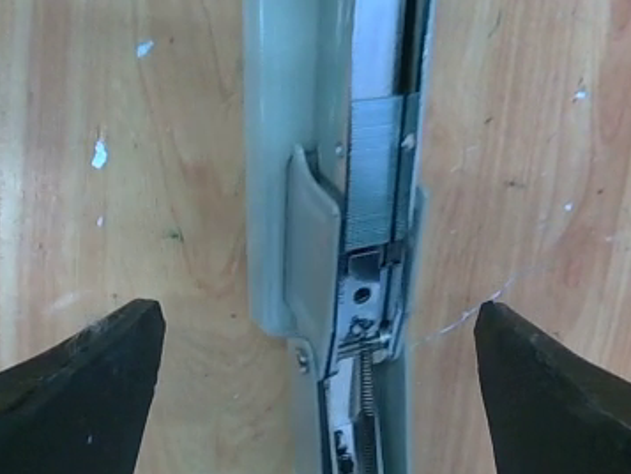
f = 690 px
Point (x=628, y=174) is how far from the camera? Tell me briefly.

Point (x=628, y=174) lies at roughly 7.2 inches from the camera.

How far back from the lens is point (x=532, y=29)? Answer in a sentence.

The distance from the camera to point (x=532, y=29) comes out to 6.6 inches.

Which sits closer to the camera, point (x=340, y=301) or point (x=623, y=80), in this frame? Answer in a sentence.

Looking at point (x=340, y=301) and point (x=623, y=80), the camera sits closer to point (x=340, y=301).

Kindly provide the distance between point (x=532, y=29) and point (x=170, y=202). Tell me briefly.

The distance separating point (x=532, y=29) and point (x=170, y=202) is roughly 3.9 inches.

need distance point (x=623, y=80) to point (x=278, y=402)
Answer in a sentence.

The direct distance between point (x=623, y=80) and point (x=278, y=402) works out to 4.9 inches.

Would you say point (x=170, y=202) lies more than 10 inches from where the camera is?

No.

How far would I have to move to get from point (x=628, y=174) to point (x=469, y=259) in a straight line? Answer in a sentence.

The vector from point (x=628, y=174) to point (x=469, y=259) has a length of 1.9 inches.

